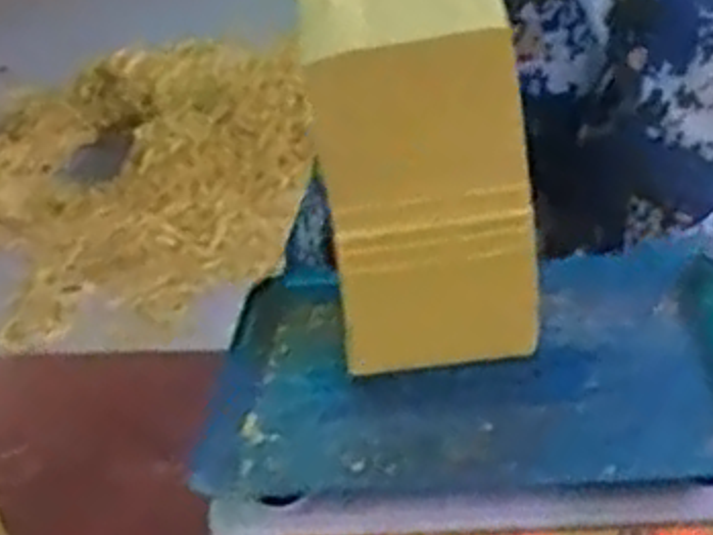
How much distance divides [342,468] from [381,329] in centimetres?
9.2

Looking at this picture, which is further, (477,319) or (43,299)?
(43,299)

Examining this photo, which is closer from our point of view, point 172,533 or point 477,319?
point 477,319

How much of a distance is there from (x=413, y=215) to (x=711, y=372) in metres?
0.201

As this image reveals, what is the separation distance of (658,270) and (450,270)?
0.652 ft

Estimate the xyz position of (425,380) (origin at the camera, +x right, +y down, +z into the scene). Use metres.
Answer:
(0.043, 0.068, 0.753)

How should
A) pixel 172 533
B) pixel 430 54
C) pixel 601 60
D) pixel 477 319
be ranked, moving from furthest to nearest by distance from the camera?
pixel 601 60 > pixel 172 533 > pixel 477 319 > pixel 430 54

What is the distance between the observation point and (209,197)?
2.943m

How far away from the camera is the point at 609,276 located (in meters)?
0.847

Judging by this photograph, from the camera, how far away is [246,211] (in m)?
2.853

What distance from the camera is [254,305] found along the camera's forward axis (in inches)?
31.93

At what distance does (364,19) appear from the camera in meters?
0.714

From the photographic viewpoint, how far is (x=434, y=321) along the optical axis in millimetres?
736

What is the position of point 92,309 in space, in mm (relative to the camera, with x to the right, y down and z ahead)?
(-553, 84, 2629)

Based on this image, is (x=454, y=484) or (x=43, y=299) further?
(x=43, y=299)

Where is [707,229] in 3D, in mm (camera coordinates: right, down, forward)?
(291, -31, 996)

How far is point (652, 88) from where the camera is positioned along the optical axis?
3.177ft

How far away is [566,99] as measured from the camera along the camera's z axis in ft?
3.357

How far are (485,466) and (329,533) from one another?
0.303ft

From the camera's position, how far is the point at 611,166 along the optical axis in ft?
3.313

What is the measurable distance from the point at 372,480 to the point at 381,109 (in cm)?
20.1

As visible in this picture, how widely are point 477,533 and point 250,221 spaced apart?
88.31 inches

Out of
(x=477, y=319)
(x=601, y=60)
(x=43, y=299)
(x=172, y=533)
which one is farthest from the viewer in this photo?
(x=43, y=299)
